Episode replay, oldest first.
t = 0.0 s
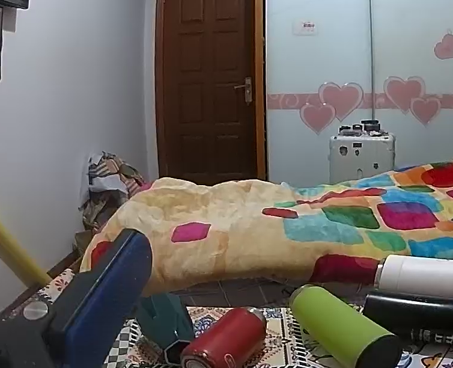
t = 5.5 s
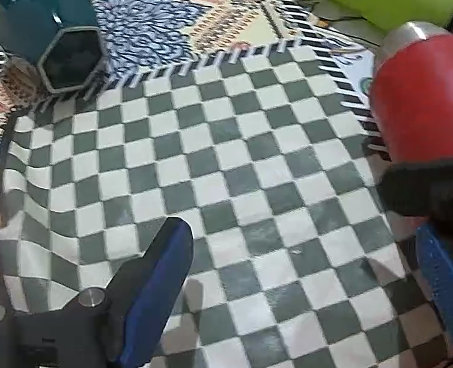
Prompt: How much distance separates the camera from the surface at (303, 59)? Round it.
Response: The surface at (303, 59) sits about 0.2 metres away.

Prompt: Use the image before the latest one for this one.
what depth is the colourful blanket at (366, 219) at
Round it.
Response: Roughly 0.9 metres.

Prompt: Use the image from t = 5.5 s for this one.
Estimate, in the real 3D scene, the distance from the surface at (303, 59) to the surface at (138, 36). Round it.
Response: Approximately 0.1 metres.

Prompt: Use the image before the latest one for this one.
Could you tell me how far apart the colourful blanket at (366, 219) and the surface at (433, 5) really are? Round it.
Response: 1.9 metres

